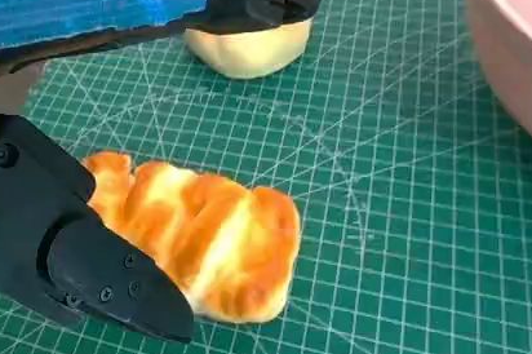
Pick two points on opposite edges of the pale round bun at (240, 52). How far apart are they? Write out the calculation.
Actual span ≈ 6.3 cm
Edge pixels: (197, 56), (305, 47)
Span in pixels = sqrt((305 - 197)^2 + (56 - 47)^2) = 108 px
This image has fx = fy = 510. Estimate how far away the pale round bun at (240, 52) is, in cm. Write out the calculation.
Distance from the camera = focal length * actual span / span in pixels = 510 * 6.3 / 108 = 29.8 cm
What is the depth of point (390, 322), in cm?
20.9
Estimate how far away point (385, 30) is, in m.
0.308
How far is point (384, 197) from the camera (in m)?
0.243
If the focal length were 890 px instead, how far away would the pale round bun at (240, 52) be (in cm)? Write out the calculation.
Distance from the camera = focal length * actual span / span in pixels = 890 * 6.3 / 108 = 51.9 cm
